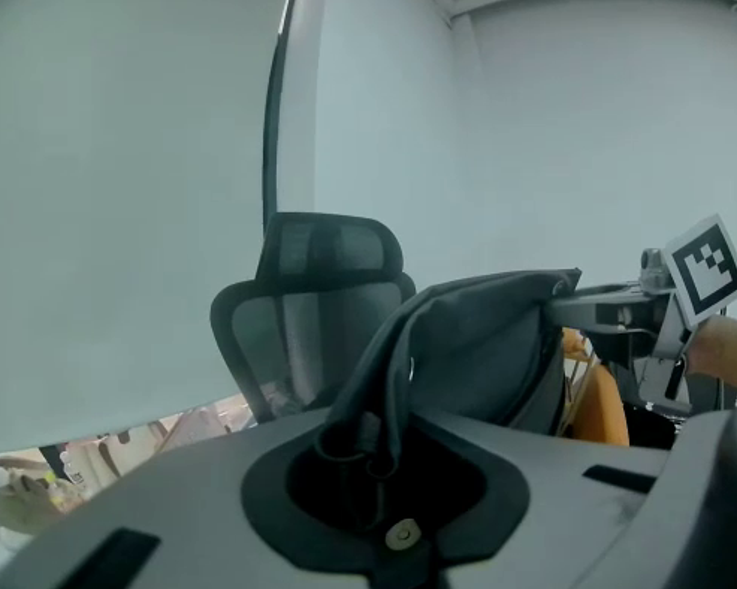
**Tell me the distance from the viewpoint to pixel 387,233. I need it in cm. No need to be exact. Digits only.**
57

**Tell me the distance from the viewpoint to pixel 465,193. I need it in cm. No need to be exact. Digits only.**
130

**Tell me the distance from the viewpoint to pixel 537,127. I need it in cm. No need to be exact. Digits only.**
97

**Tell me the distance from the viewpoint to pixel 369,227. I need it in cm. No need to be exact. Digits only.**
56

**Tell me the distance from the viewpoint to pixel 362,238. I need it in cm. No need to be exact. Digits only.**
56

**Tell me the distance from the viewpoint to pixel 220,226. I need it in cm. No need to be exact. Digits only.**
63

